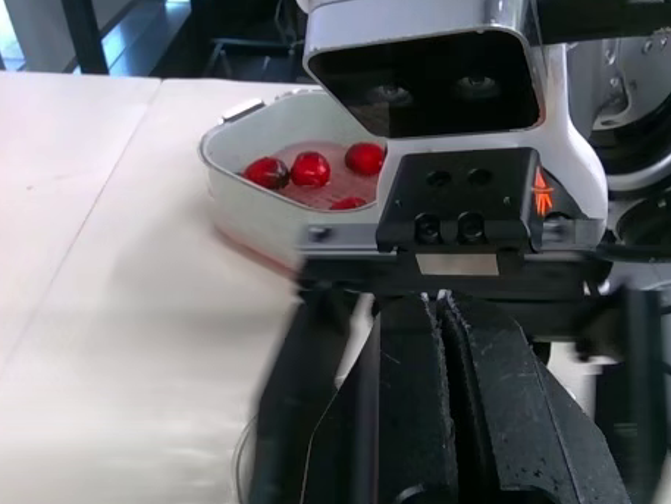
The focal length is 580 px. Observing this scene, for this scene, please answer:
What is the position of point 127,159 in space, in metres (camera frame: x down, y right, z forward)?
(-0.082, -0.186, 0.537)

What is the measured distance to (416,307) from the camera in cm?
8.2

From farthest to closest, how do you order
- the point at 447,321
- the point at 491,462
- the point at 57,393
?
the point at 57,393
the point at 447,321
the point at 491,462

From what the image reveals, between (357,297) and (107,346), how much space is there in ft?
0.878

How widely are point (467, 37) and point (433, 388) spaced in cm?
5.9

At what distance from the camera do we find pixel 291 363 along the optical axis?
0.421ft

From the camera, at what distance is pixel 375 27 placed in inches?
3.91

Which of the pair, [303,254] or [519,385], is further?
[303,254]

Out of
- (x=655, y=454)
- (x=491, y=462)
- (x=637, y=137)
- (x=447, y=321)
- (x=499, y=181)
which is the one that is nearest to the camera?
(x=491, y=462)

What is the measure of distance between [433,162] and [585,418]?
8.9 centimetres

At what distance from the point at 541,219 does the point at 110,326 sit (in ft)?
1.044

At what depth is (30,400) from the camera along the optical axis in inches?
13.25

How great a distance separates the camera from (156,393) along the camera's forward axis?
0.340 meters

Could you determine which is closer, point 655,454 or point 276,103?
point 655,454

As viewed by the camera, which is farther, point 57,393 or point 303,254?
point 57,393

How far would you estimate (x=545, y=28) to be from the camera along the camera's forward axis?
0.345 ft

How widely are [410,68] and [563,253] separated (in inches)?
2.22

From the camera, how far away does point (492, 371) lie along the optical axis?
0.068 metres

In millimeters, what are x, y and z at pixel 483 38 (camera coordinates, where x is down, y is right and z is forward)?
(-35, 24, 94)

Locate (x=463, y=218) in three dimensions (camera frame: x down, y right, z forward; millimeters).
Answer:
(-8, 29, 131)

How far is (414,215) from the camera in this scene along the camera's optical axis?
0.136 metres

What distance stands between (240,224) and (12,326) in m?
0.158

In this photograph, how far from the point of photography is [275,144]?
1.663 ft
